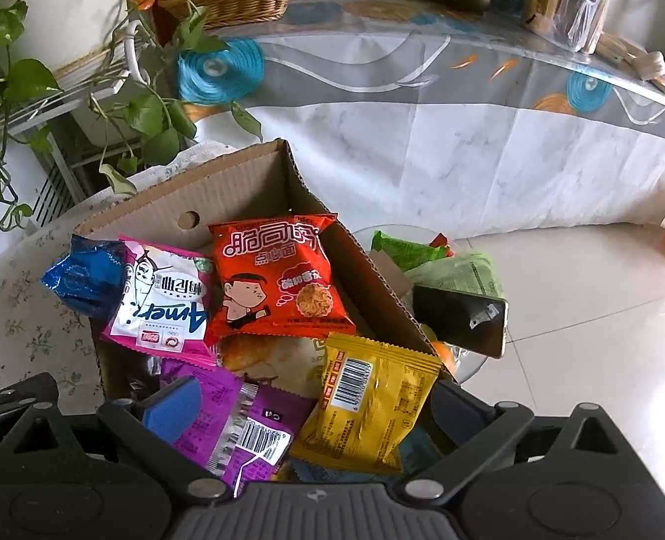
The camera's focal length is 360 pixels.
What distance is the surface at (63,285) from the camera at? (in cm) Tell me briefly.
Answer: The surface at (63,285) lies at roughly 19.1 cm from the camera.
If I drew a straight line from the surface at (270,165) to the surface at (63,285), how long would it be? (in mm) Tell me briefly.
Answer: distance from the surface at (270,165) to the surface at (63,285) is roughly 193 mm
